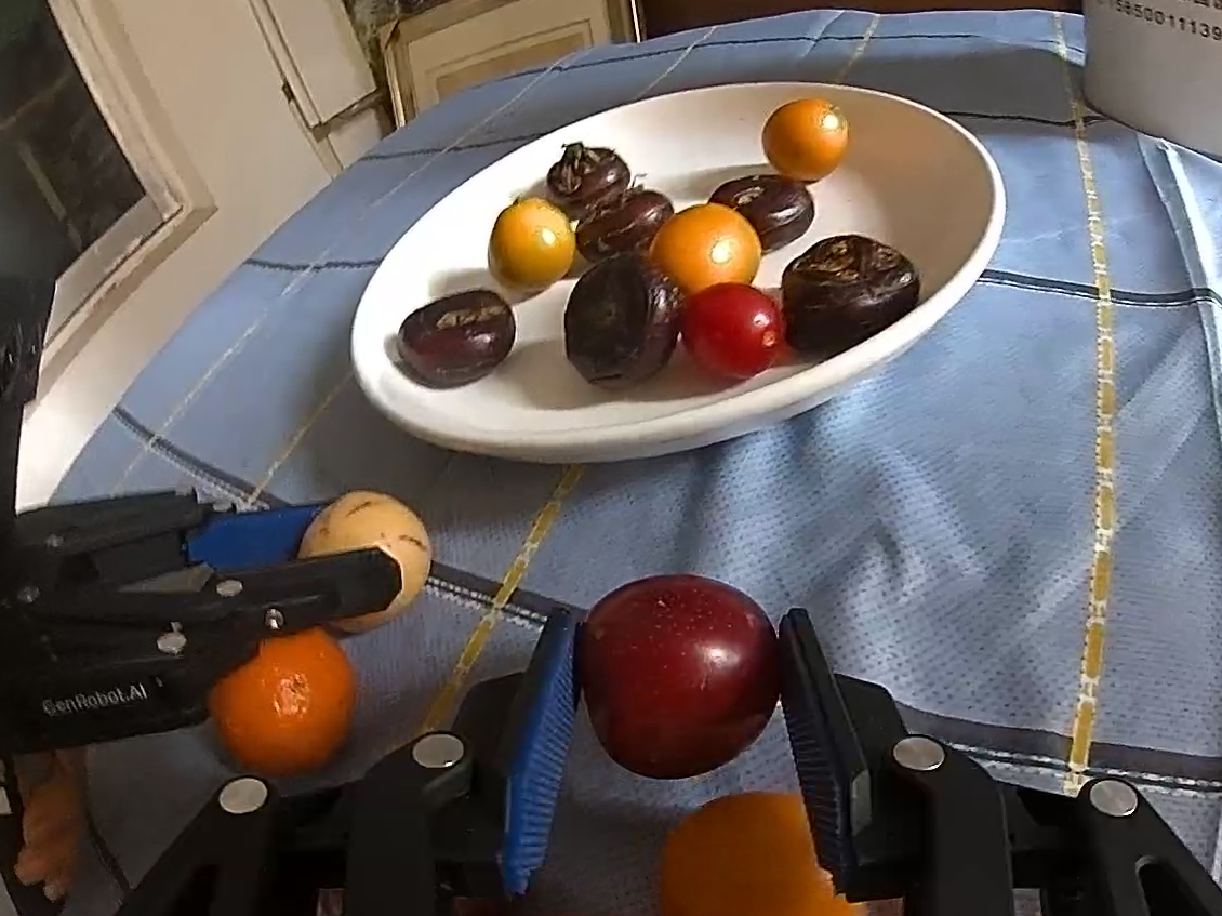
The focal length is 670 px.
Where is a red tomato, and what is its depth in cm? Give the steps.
Position in the image: (733, 329)
Endpoints: (681, 330), (783, 330)
Span in the image = 783 − 681 = 102 px
Real span ≈ 2.9 cm
Depth = focal length × real span ÷ span in the image = 670 × 2.9 ÷ 102 = 19.0 cm
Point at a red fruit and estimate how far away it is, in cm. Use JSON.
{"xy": [679, 656], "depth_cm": 10.5}
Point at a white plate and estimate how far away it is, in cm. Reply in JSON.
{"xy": [920, 183], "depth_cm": 23.9}
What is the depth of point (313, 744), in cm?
13.6
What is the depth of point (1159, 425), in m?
0.158
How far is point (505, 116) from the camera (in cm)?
50.8
